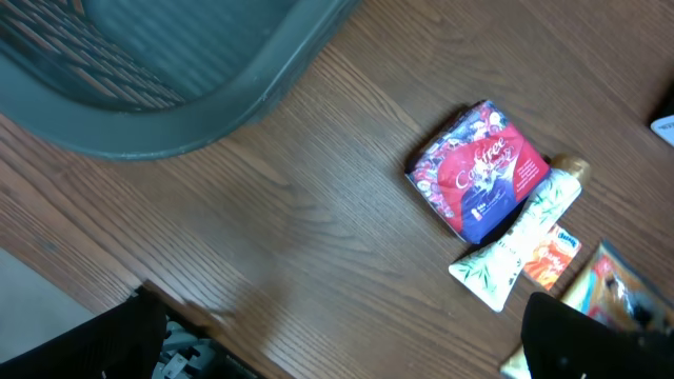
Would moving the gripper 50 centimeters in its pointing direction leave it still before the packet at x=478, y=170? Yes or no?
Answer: no
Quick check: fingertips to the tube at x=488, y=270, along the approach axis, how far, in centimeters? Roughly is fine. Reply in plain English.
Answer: In the gripper's forward direction, the gap from the tips to the tube at x=488, y=270 measures 25 centimeters.
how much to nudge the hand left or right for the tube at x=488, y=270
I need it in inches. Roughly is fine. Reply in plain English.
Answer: Centering the tool tip on the tube at x=488, y=270 calls for a sideways translation of 7 inches right.
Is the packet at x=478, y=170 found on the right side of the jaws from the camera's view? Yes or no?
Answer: yes
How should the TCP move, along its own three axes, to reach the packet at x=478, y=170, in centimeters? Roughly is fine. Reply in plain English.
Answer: In the gripper frame, the offset from the fingertips to the packet at x=478, y=170 is 16 centimeters right, 7 centimeters down and 28 centimeters forward.
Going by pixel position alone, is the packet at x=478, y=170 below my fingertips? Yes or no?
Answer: No.
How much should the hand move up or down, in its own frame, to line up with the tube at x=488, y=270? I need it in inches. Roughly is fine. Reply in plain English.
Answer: The up/down move of the end effector in its own frame that lines it up with the tube at x=488, y=270 is 7 inches down.
